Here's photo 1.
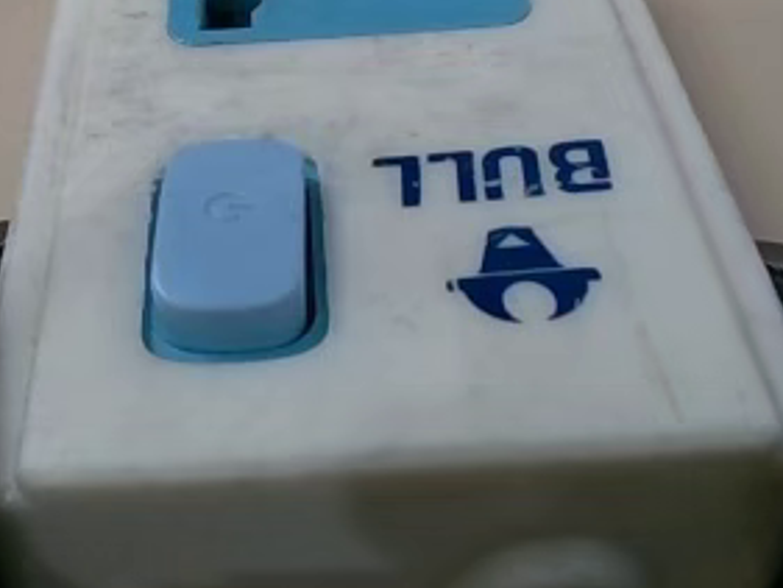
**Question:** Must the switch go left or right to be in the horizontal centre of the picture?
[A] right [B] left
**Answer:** A

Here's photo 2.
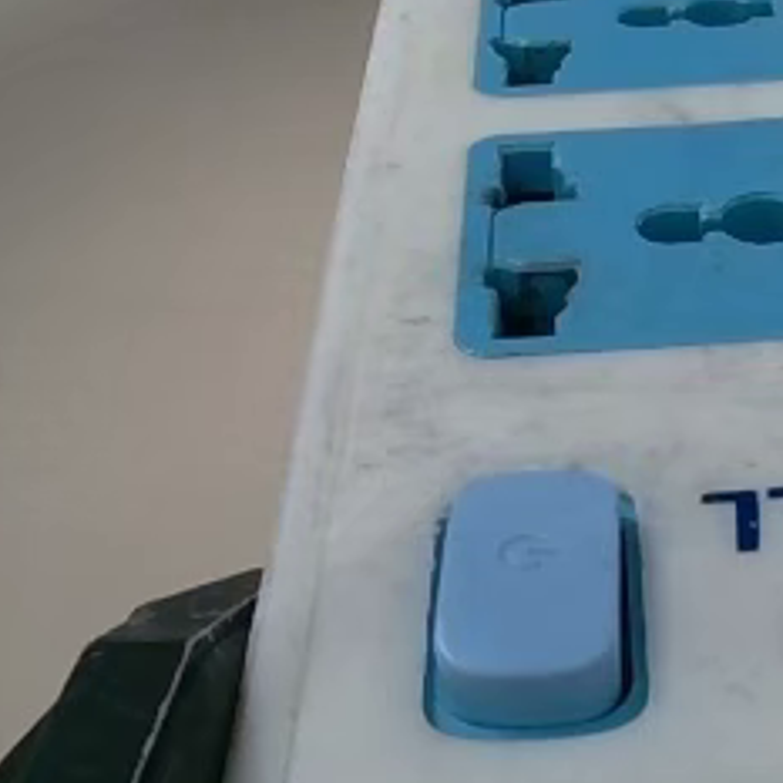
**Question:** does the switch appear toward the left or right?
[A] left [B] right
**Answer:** B

